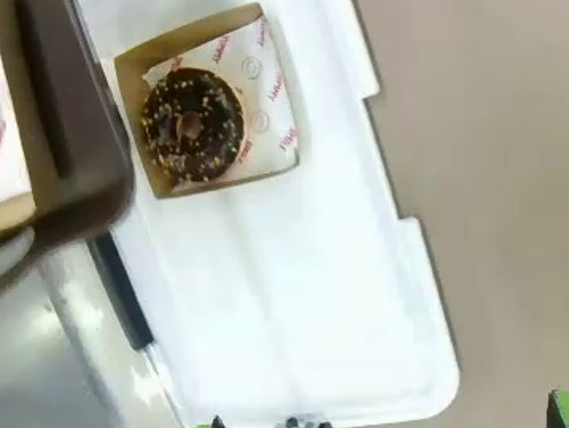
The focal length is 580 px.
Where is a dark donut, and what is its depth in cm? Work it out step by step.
Pixel: (194, 121)
Edge pixels: (192, 69), (192, 180)
Size in pixels = 180 - 69 = 111 px
Physical size ~ 9.2 cm
Distance = focal length * physical size / size in pixels = 580 * 9.2 / 111 = 48.1 cm
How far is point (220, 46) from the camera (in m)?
0.441
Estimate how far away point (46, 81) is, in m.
0.261
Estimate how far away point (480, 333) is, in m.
0.482
